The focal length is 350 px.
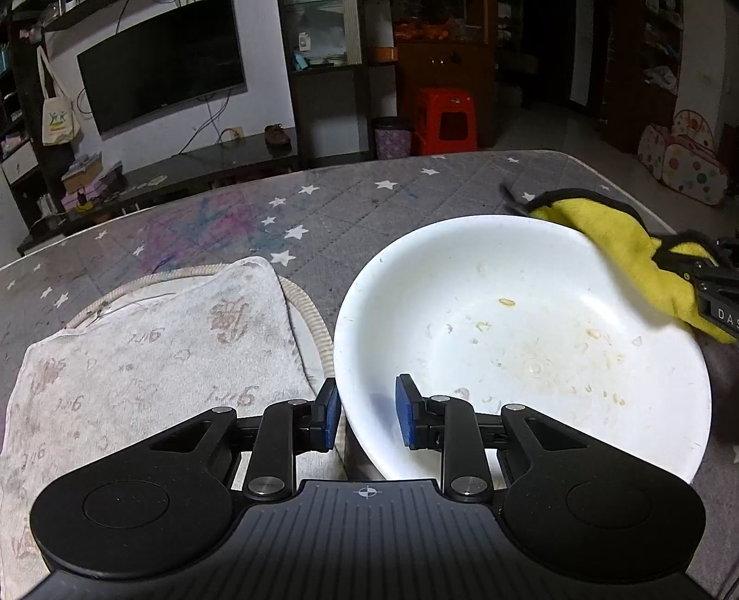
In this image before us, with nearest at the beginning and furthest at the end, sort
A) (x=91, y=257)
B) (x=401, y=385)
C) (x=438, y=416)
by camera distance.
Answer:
1. (x=438, y=416)
2. (x=401, y=385)
3. (x=91, y=257)

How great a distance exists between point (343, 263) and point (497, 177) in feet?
0.82

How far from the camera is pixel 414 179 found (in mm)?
394

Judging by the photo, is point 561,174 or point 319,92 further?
point 319,92

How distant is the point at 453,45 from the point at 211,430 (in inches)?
95.37

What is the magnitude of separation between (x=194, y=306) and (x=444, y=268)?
0.647ft

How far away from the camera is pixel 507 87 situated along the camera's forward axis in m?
3.09

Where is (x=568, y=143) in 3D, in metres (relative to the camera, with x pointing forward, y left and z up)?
(2.459, -1.797, 1.430)

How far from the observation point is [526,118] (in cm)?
298.0

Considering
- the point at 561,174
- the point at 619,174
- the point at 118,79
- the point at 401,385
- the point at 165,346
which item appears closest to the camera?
the point at 401,385

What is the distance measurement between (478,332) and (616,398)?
101 millimetres

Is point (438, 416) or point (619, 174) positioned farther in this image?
point (619, 174)

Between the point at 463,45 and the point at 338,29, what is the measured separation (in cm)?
92.4

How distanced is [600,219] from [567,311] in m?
0.07

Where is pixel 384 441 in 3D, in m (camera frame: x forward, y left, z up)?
(0.131, -0.007, -0.055)

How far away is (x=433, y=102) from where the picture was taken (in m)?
1.69

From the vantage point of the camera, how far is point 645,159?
2.24 m

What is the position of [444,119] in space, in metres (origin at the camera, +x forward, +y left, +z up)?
(1.788, -0.449, 1.081)

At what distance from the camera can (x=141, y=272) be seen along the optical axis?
11.84 inches

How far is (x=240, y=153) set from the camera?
1679 mm

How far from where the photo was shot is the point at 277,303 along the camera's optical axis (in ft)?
0.81

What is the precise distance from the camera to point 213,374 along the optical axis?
0.689 ft

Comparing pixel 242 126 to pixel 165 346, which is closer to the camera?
pixel 165 346
